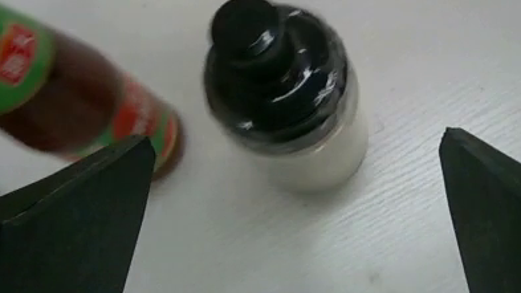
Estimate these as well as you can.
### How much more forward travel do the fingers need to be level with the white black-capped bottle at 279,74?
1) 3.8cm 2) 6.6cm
1

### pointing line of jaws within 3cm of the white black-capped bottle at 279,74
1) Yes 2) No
1

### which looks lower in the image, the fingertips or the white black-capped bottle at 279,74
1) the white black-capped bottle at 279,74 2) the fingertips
2

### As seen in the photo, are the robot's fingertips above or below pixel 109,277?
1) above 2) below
1

